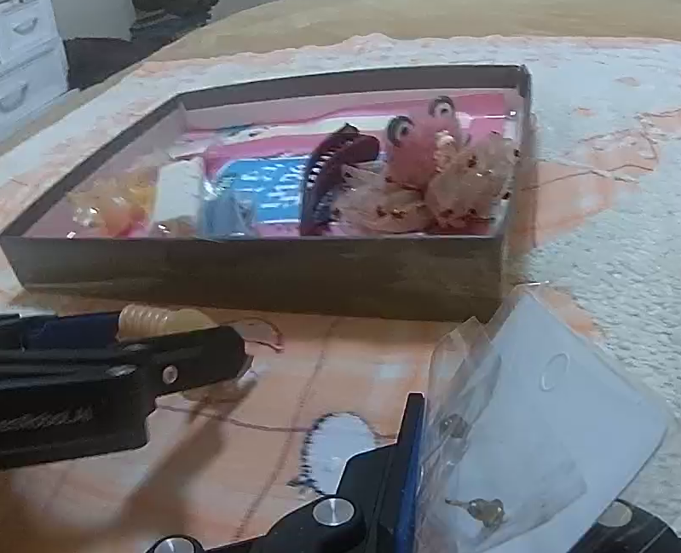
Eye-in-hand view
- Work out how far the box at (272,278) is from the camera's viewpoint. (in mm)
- 213 millimetres
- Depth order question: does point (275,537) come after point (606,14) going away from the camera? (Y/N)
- N
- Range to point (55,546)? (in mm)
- 141 millimetres
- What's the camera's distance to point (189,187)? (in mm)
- 262 millimetres
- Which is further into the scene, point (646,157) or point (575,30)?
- point (575,30)
